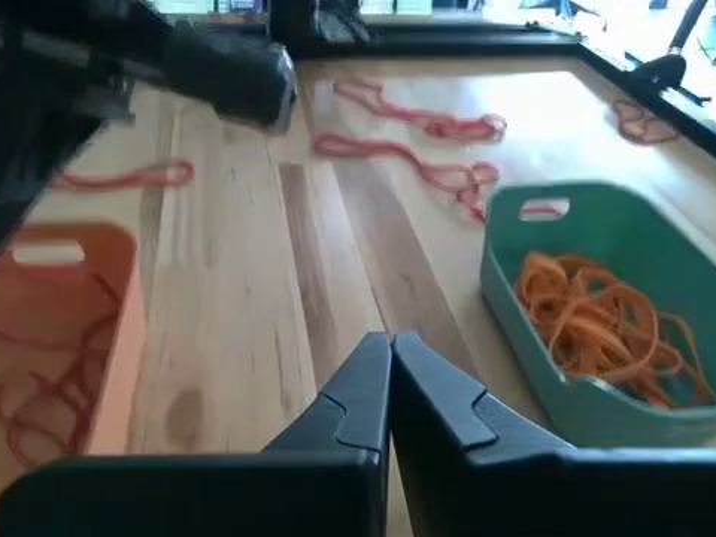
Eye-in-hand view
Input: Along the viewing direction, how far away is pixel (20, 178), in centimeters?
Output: 15 centimeters.
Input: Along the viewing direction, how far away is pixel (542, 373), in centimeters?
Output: 24 centimeters.
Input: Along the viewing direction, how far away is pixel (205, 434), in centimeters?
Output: 23 centimeters.
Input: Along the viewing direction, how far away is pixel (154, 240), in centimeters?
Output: 32 centimeters.
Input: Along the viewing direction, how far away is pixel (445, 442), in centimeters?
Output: 7 centimeters.
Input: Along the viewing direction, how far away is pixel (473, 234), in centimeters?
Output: 35 centimeters.
